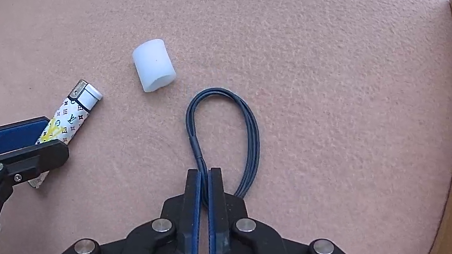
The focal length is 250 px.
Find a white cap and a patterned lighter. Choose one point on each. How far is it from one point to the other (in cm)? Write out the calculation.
White cap: at (154, 67), depth ≈ 13.8 cm
Patterned lighter: at (67, 120), depth ≈ 14.2 cm
Gap across the image ≈ 6.7 cm
Depth gap = 14.2 − 13.8 = 0.4 cm
Total distance = √(gap across the image² + depth gap²) = √(6.7² + 0.4²) = 6.7 cm
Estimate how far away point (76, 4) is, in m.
0.192
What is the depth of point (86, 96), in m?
0.147
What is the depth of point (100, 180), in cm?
14.0
